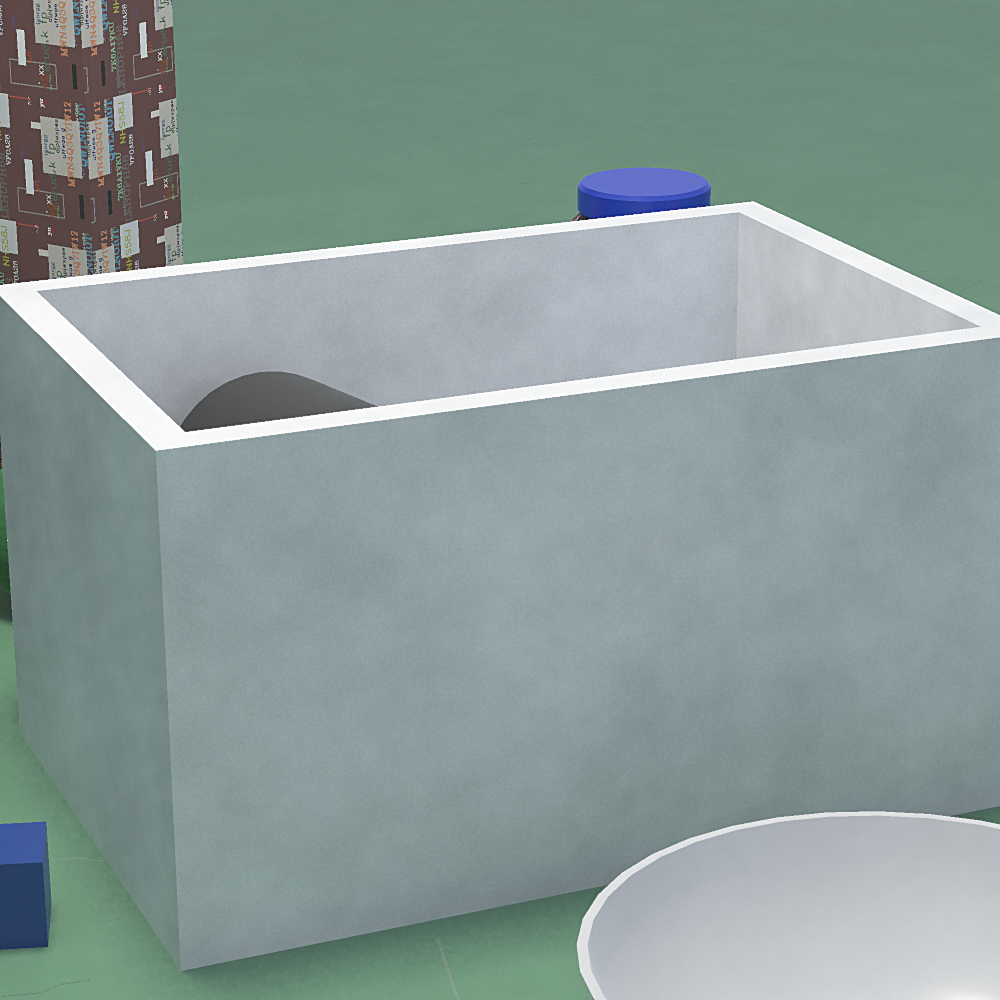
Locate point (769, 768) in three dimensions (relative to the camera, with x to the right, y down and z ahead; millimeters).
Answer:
(89, 89, 986)

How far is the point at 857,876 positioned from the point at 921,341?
0.181m

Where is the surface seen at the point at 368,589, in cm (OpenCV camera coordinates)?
(-4.0, 2.7, 90.6)

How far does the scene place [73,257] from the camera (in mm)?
1240

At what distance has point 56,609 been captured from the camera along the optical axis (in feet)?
3.320

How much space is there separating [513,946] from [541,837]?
1.60 inches

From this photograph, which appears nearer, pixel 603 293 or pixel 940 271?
pixel 603 293

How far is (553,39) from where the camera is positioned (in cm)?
239.2

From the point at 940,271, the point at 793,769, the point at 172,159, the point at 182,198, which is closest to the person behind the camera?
the point at 793,769

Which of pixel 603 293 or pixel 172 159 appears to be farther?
pixel 172 159

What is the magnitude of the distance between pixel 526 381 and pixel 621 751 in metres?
0.204

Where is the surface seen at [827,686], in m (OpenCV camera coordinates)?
(0.109, 0.062, 0.985)

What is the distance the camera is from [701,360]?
114.6cm

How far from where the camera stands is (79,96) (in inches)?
47.75

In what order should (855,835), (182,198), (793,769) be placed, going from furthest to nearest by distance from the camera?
(182,198) → (793,769) → (855,835)

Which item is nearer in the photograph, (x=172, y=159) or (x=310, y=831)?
(x=310, y=831)

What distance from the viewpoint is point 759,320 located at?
3.704 feet

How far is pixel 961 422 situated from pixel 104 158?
1.382ft

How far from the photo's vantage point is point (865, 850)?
2.948 feet

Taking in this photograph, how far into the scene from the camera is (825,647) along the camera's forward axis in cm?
98.0

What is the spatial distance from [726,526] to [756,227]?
205mm

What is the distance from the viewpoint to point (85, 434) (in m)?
0.941

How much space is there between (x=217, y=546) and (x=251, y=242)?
2.999 feet
